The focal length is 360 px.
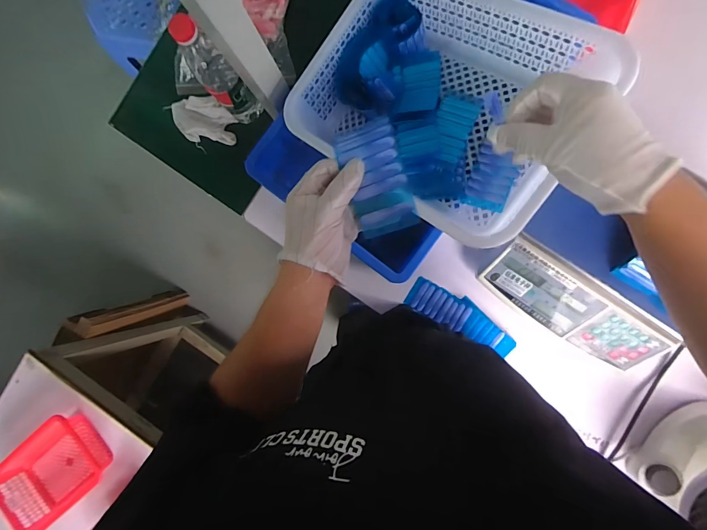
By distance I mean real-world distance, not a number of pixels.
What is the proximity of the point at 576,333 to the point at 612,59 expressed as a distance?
373mm

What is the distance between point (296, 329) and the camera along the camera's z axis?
1.177ft

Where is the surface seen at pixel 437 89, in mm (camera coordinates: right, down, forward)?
(116, -245, 504)

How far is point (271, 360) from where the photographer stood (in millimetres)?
365

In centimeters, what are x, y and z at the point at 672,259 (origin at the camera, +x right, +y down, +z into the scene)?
(23.2, -0.4, 26.8)

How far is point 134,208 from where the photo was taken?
1.505 meters

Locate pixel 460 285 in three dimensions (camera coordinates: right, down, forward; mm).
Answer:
(194, 38, 655)

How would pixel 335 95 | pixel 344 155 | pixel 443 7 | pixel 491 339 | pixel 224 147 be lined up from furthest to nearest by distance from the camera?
1. pixel 224 147
2. pixel 491 339
3. pixel 335 95
4. pixel 443 7
5. pixel 344 155

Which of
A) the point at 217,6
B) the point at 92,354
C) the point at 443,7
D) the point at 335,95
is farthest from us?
the point at 92,354

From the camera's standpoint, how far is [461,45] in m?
0.514

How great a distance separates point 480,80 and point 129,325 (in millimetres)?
1127

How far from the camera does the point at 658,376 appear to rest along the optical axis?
23.30 inches

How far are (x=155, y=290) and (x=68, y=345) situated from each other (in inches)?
31.00

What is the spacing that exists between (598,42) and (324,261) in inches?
14.85

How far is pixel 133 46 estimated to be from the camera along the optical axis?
110.9 centimetres

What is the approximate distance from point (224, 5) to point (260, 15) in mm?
325

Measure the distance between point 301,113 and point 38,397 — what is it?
2.608ft

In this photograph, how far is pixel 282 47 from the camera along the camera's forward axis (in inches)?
25.52

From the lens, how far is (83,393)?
2.460 ft

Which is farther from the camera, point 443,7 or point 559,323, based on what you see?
point 559,323

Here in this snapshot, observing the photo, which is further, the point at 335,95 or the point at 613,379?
the point at 613,379

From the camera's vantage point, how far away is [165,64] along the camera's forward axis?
2.159 ft

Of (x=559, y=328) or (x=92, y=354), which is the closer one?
(x=559, y=328)
